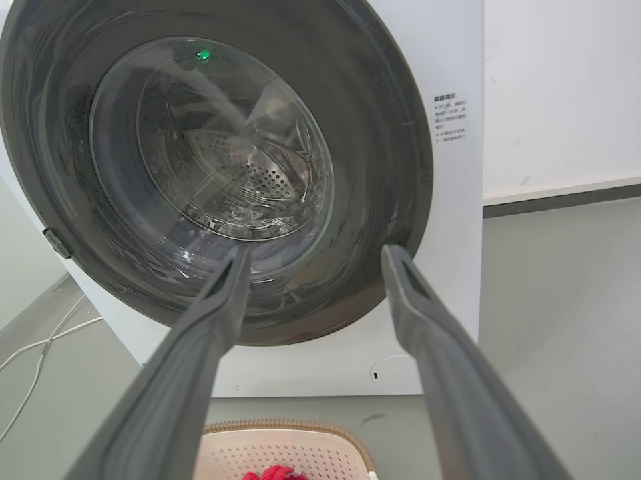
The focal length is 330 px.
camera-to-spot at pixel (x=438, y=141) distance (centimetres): 32.9
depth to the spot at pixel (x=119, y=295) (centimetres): 47.0
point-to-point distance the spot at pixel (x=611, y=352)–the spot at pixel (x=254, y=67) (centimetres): 75.5
